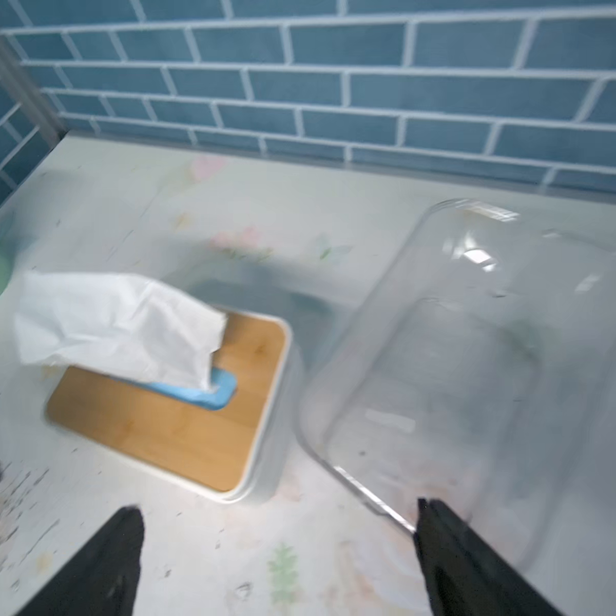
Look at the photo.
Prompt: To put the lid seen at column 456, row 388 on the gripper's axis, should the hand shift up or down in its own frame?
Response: down

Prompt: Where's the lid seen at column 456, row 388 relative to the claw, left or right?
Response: right

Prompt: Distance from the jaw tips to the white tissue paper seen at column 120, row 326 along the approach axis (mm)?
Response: around 126 mm

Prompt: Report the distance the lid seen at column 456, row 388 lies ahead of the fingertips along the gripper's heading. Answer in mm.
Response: around 166 mm

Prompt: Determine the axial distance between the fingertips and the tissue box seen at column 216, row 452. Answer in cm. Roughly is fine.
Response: around 10 cm

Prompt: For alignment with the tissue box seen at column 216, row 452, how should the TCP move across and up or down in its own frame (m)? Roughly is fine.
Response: left by 0.04 m, then down by 0.08 m

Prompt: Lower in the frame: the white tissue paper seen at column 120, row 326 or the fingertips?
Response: the fingertips

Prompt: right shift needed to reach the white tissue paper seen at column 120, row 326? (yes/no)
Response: no

